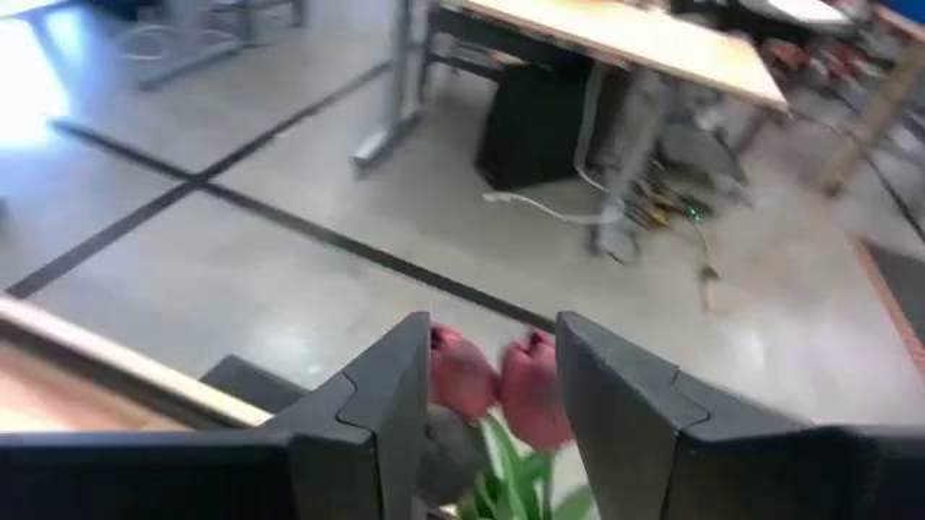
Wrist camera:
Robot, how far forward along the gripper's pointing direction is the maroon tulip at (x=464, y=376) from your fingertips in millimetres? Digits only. 57
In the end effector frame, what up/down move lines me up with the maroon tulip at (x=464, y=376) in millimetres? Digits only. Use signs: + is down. 51
